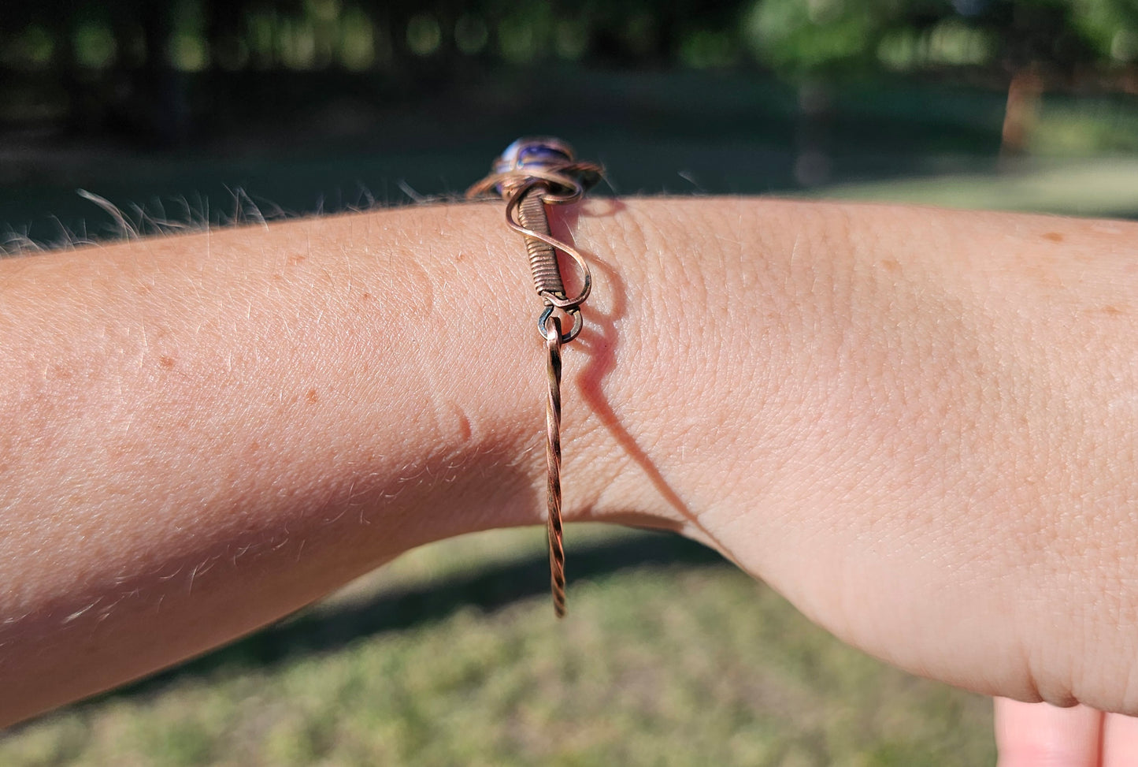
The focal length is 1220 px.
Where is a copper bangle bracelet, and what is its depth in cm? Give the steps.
Position in the image: (528, 217)
Opposite edges: (539, 138), (562, 613)
Size in pixels = √((562 - 539)² + (613 - 138)²) = 476 px
Actual size ≈ 5.6 cm
Depth = focal length · actual size / size in pixels = 1220 · 5.6 / 476 = 14.4 cm
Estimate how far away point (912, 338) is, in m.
0.137
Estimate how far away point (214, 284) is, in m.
0.134
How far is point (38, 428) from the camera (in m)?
0.124
